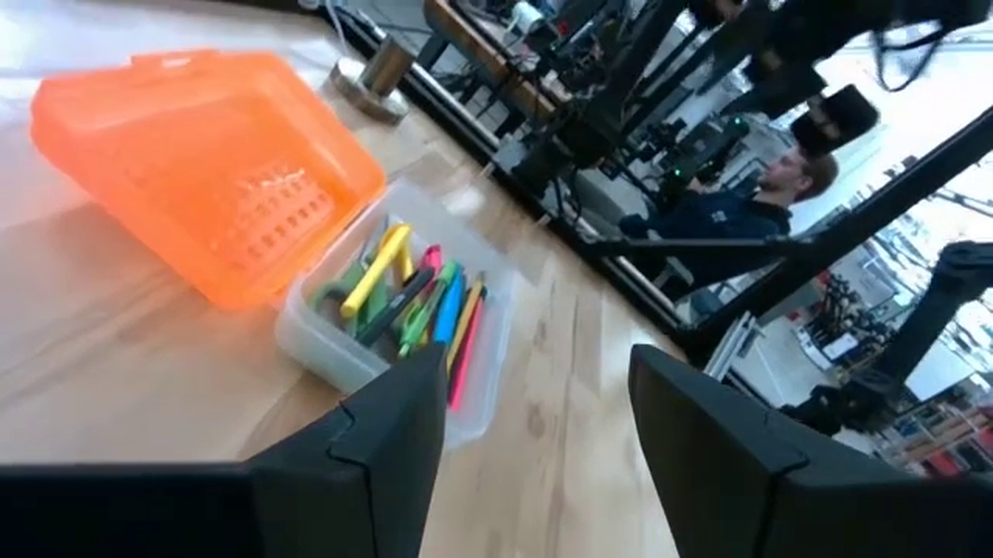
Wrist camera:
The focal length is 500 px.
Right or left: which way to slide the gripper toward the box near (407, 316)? Left.
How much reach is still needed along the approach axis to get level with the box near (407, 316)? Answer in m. 0.205 m.
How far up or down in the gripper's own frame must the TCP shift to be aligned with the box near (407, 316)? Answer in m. 0.077 m down.
